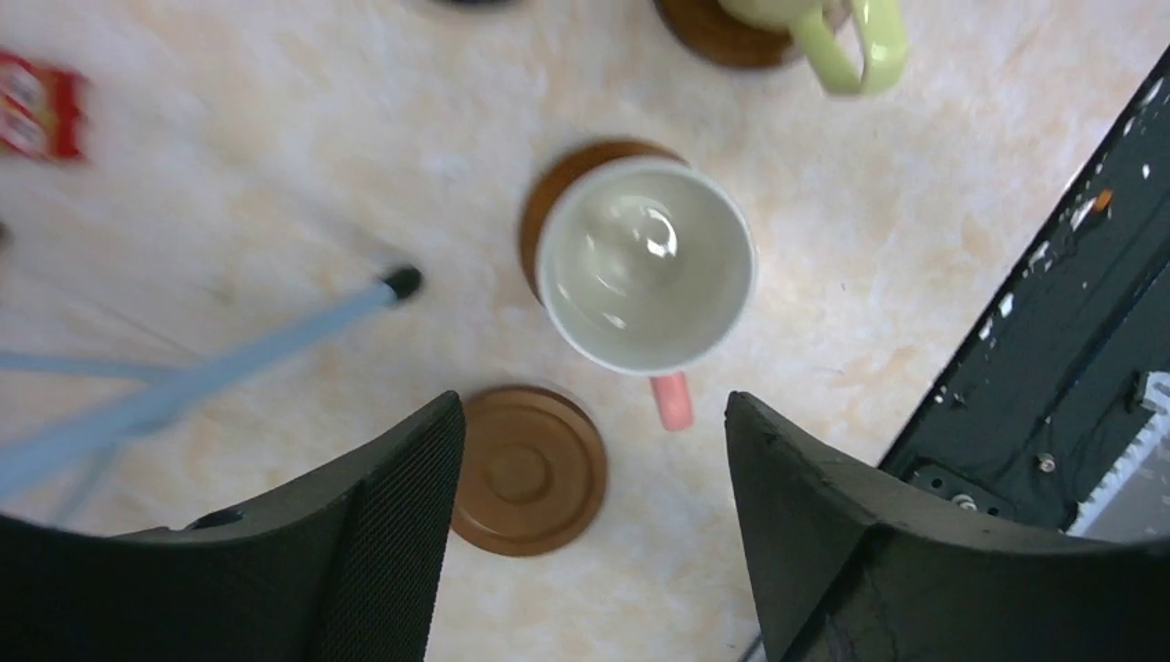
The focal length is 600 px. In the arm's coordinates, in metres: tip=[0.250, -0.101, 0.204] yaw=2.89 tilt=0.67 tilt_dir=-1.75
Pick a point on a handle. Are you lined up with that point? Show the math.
Handle: pixel (871, 31)
Spot straight below the gripper: (608, 334)
Error right in the picture ≈ 0.091 m
Error up in the picture ≈ 0.110 m
Picture right, in the arm's axes = (cos(yaw), sin(yaw)) = (cos(2.89), sin(2.89)) = (-0.969, 0.249)
Picture up, in the arm's axes = (-sin(yaw), cos(yaw)) = (-0.249, -0.969)
Move = error right × picture right + error up × picture up = 0.091 × (-0.969, 0.249) + 0.110 × (-0.249, -0.969) = (-0.116, -0.084) m
Goal = tip + move = (0.250, -0.101) + (-0.116, -0.084) = (0.134, -0.185) m
Distance to move = √((-0.116)² + (-0.084)²) = 0.143 m
Lined up (within 0.02 m)? 0.143 ≥ 0.02, so no
